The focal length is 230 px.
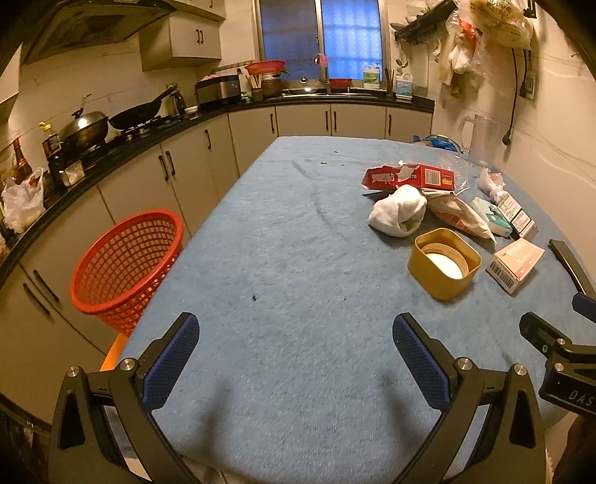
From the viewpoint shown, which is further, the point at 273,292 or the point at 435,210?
the point at 435,210

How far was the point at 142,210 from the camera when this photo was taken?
794 mm

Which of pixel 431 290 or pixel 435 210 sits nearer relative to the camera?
pixel 431 290

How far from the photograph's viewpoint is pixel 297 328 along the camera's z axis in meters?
0.171

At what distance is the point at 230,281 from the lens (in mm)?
213

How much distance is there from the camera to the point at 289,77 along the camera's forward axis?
1642 mm

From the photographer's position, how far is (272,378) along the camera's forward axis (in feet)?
0.458

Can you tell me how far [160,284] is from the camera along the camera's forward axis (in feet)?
0.700

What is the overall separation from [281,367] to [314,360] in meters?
0.024

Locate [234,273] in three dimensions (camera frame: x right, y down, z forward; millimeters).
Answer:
(-62, 25, 221)

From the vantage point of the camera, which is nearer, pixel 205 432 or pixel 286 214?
pixel 205 432

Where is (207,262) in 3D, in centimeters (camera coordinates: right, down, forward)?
(-9.5, 1.6, 23.4)

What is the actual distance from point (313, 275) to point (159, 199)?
0.966 m

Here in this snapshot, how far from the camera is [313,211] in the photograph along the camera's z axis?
299 mm

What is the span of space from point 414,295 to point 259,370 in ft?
0.478

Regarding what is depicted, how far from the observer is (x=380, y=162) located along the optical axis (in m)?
0.442

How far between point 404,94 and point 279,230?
189.2 centimetres

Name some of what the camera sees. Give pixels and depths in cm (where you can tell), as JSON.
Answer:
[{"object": "torn red carton", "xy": [410, 177], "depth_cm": 22.7}, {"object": "pink box", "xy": [516, 262]}, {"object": "red mesh basket", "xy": [126, 268]}, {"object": "yellow tin", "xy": [443, 264]}, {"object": "wok", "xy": [83, 128]}, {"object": "white crumpled wad", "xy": [396, 210], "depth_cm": 21.6}]
